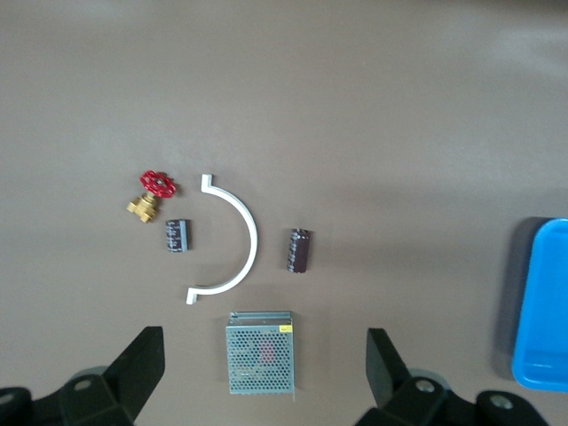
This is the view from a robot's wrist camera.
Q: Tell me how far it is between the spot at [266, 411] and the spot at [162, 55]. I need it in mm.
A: I get 579 mm.
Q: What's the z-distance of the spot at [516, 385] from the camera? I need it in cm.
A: About 55.4 cm from the camera.
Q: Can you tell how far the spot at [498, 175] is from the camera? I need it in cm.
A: About 51.2 cm from the camera.
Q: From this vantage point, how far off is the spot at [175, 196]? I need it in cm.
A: Maybe 52.3 cm.
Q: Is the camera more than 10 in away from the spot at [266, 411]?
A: Yes.
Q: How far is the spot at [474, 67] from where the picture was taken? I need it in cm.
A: I'd say 49.3 cm.
